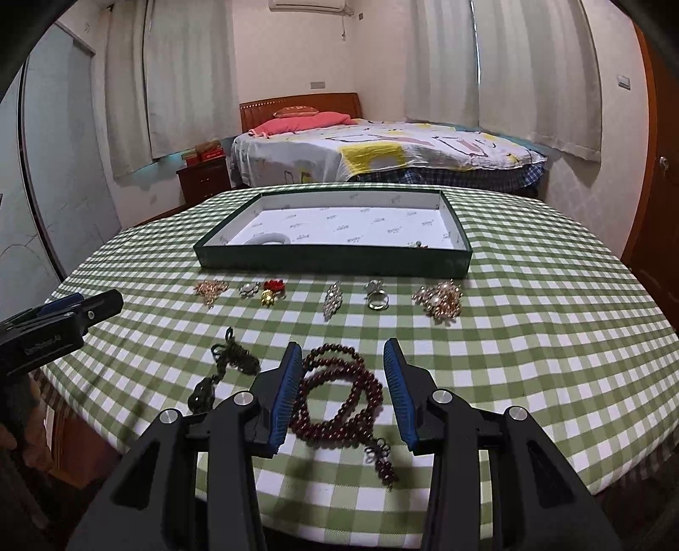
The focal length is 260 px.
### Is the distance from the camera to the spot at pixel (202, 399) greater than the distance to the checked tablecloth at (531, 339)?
No.

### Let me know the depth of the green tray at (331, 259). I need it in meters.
0.27 meters.

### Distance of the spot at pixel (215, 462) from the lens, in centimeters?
5 centimeters.

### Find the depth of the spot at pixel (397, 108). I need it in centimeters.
211 centimeters.

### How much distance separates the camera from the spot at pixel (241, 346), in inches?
8 inches.

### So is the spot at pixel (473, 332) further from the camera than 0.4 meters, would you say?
No.

